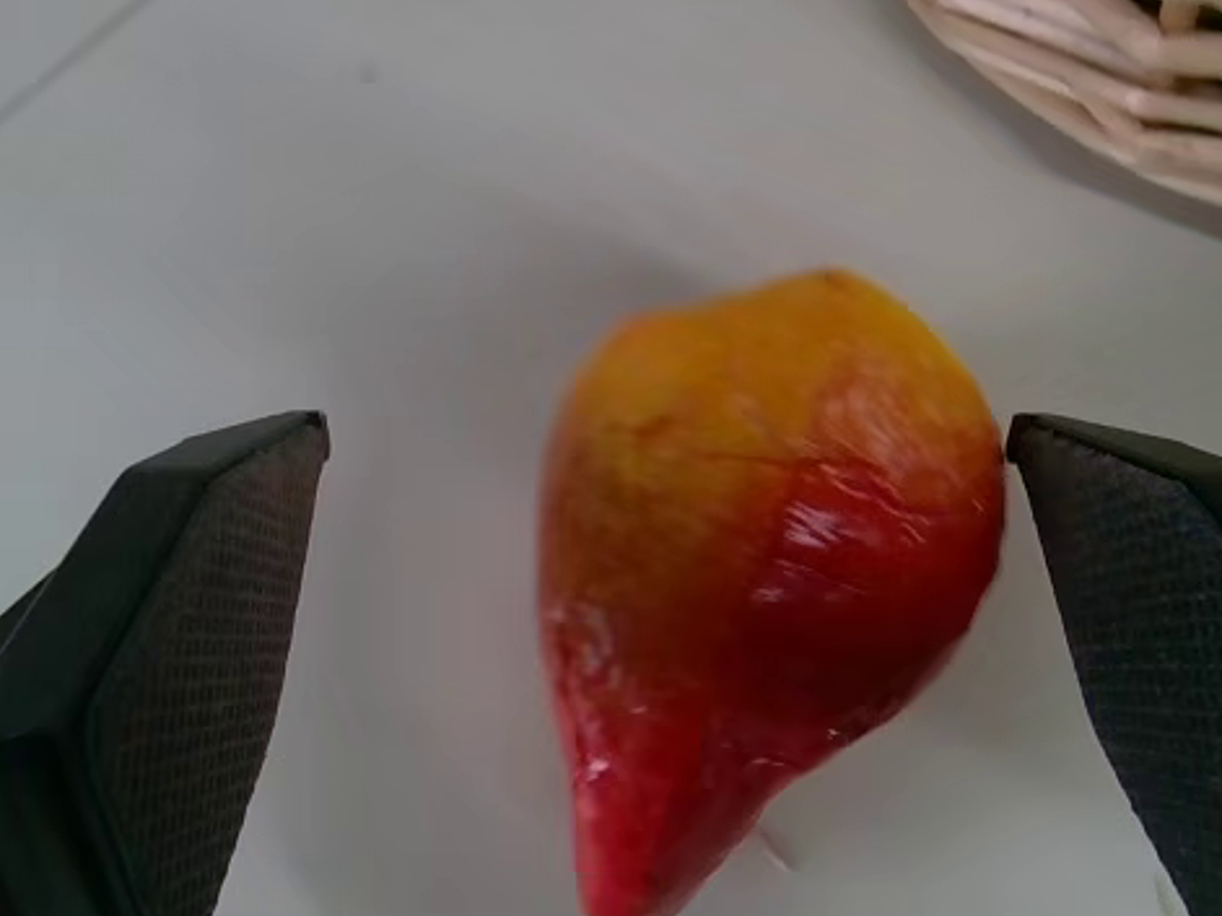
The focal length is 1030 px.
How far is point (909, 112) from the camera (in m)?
0.154
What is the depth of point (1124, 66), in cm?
12.5
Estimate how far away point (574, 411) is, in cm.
10.1
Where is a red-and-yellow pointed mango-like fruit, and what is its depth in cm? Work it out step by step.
Location: (756, 566)
Edges: (539, 631), (996, 562)
Span in the image = sqrt((996 - 539)^2 + (631 - 562)^2) = 462 px
True span ≈ 4.2 cm
Distance from the camera = focal length * true span / span in the image = 1030 * 4.2 / 462 = 9.4 cm
